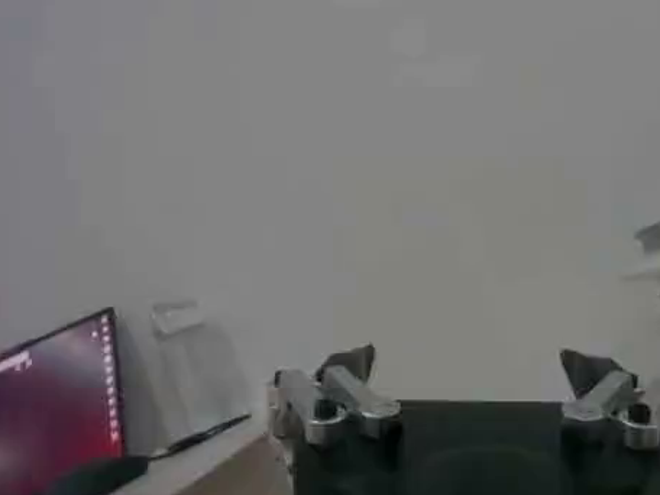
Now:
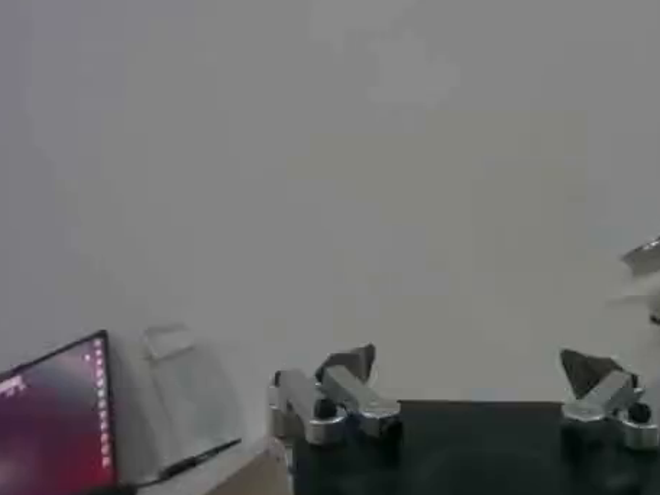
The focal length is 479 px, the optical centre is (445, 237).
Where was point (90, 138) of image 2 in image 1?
[97, 114]
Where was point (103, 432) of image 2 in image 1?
[111, 407]
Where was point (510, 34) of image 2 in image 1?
[521, 13]
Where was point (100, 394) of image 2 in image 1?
[108, 370]
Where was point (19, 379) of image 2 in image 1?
[26, 355]
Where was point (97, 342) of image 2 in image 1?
[104, 319]
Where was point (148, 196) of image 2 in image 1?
[155, 173]
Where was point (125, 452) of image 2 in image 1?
[134, 425]
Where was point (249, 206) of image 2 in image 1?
[257, 184]
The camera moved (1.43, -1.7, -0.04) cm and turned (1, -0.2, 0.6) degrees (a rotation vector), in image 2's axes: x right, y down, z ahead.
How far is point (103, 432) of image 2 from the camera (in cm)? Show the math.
Match in image 1: (111, 407)
Lens distortion: small
With the camera's turn undone = (111, 407) rotated by (-1, 0.2, -0.6) degrees = (113, 420)
Parallax in y = 420 - 432 = -12 px
Pixels from centre = 420 - 237 = 183 px
Depth = (focal length * move down - pixels from centre * move ahead) / parallax = (479 * (-1.7) - 183 * (-0.04)) / (-12) = (-814.3 - (-7.32)) / (-12) = -806.98 / (-12) = 67.2 cm
